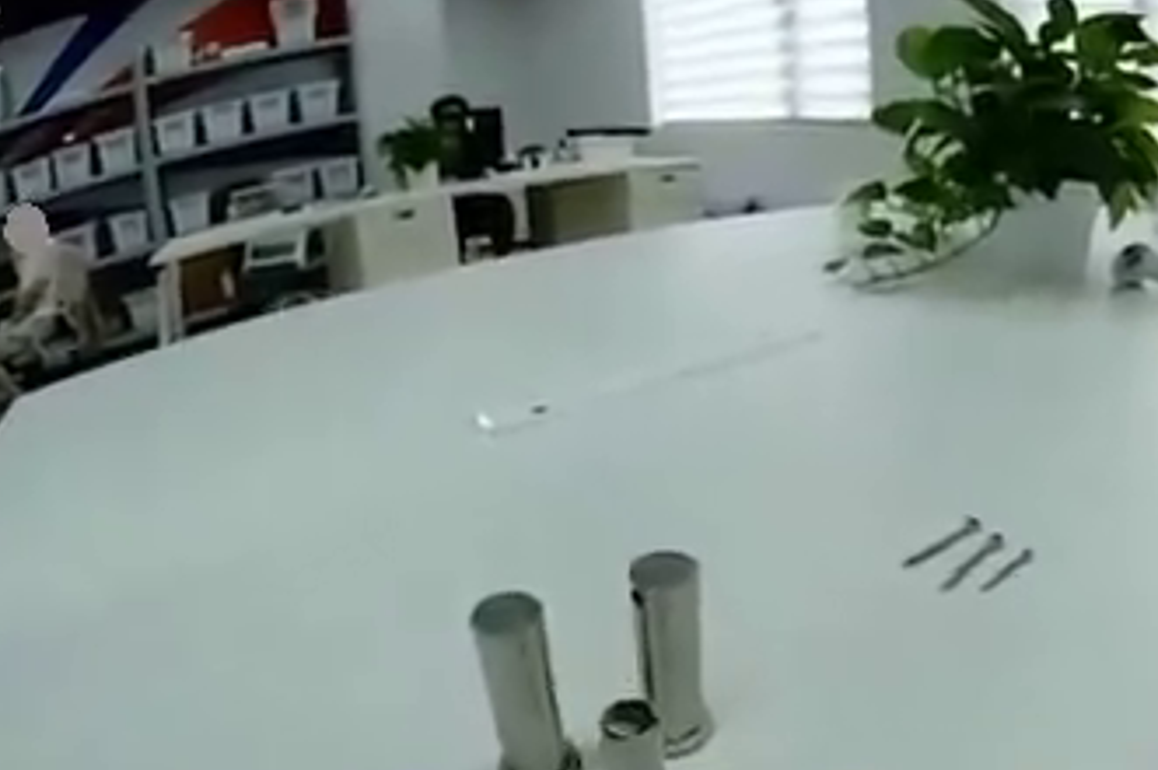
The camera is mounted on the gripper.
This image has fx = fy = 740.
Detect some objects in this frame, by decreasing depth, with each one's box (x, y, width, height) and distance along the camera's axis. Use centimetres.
white storage bin: [269, 164, 49, 46]; 457.3 cm
white storage bin: [199, 98, 46, 49]; 411.0 cm
white storage bin: [154, 112, 42, 46]; 398.3 cm
white storage bin: [98, 130, 42, 45]; 380.8 cm
white desk: [150, 158, 553, 185]; 275.8 cm

